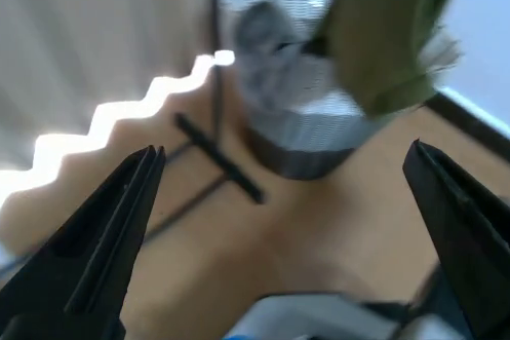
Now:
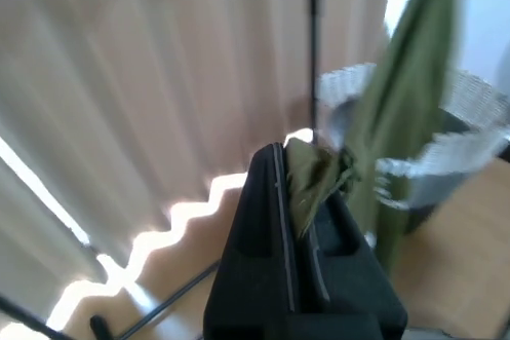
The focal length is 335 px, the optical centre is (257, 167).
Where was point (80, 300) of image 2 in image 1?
out of view
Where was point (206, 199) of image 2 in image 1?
[87, 132]
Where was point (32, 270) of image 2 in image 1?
out of view
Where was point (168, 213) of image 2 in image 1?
[30, 147]
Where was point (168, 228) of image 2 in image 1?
[29, 166]
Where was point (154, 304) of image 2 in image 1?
[7, 260]
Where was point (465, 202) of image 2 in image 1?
[382, 147]
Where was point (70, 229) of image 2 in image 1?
out of view
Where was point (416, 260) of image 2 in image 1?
[326, 207]
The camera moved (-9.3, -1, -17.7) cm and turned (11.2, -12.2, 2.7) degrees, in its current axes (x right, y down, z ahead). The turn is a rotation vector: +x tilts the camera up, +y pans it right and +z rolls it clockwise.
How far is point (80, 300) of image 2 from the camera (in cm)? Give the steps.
Same point in image 1: out of view, so can't triangulate
Estimated depth ~ 106.2 cm
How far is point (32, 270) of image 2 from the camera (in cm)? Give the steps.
Same point in image 1: out of view, so can't triangulate
Estimated depth ~ 91.7 cm
